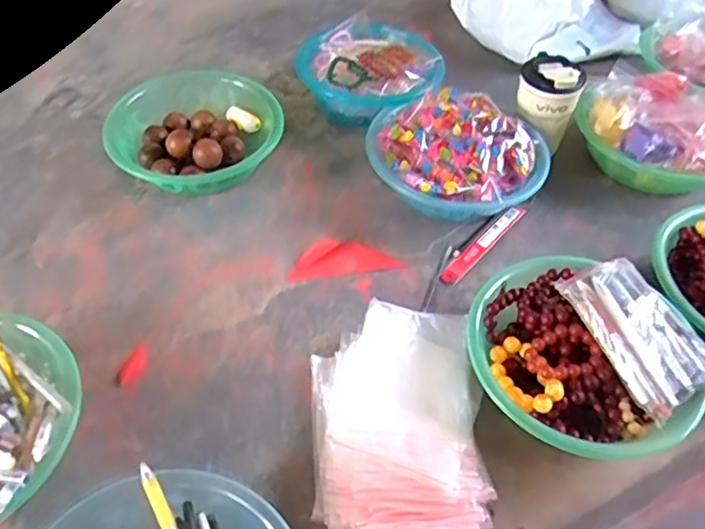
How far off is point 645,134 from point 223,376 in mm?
660

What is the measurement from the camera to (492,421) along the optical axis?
656mm

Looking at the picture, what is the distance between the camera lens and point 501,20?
3.718 feet

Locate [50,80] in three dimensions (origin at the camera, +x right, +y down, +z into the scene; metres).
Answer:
(-0.515, -0.314, 1.080)

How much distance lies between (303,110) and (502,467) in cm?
64.1

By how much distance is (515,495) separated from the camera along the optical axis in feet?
2.010

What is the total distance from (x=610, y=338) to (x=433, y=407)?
0.616 feet

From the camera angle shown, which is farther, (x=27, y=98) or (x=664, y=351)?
(x=27, y=98)

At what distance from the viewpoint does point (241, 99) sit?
3.087 ft

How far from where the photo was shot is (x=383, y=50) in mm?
995

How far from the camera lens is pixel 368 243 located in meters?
0.837

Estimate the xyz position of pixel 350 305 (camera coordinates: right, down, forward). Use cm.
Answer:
(-0.3, 4.9, 76.1)

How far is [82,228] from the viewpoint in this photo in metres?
0.825

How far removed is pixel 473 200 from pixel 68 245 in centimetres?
51.6

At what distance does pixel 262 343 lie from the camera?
28.07 inches

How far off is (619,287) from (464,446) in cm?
23.0

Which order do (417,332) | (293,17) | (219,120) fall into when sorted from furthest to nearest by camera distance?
1. (293,17)
2. (219,120)
3. (417,332)

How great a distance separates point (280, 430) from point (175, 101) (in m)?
0.589

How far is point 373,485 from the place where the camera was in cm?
57.3

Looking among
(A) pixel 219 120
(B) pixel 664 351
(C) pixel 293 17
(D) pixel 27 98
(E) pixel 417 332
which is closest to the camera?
(B) pixel 664 351

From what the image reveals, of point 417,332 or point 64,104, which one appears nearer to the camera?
point 417,332

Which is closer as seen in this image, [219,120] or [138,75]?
[219,120]

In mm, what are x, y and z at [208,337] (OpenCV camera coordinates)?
(-163, 82, 719)
